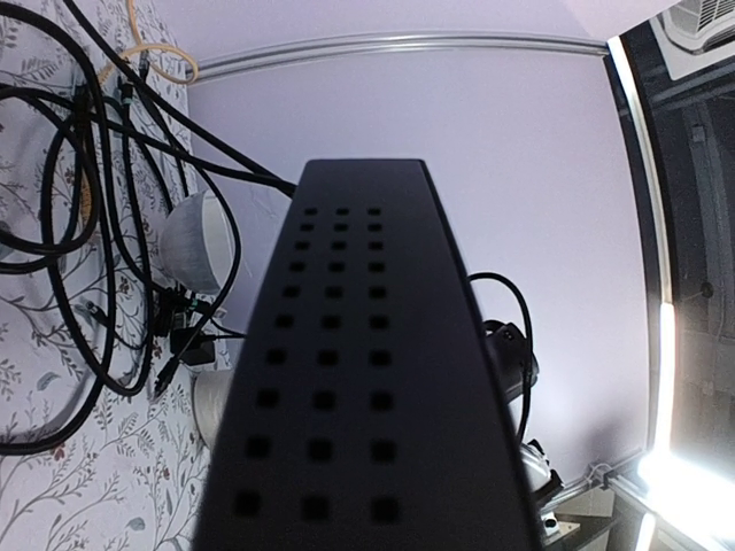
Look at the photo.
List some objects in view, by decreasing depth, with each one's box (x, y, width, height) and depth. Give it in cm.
1. black cable connector: [139, 51, 11, 32], 35.8 cm
2. black cable connector: [154, 356, 26, 43], 28.8 cm
3. black cable: [0, 1, 295, 454], 22.6 cm
4. black cable: [76, 301, 69, 49], 22.0 cm

